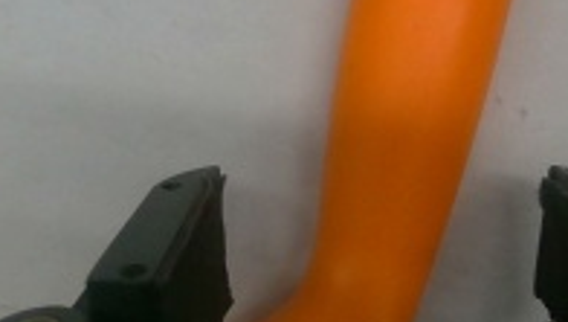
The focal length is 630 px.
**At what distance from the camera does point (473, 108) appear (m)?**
0.096

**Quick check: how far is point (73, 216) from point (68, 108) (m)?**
0.019

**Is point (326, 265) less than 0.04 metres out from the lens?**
no

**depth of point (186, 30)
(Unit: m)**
0.112

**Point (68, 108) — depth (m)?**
0.114

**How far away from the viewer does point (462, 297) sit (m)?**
0.110

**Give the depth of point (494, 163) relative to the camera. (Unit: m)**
0.108

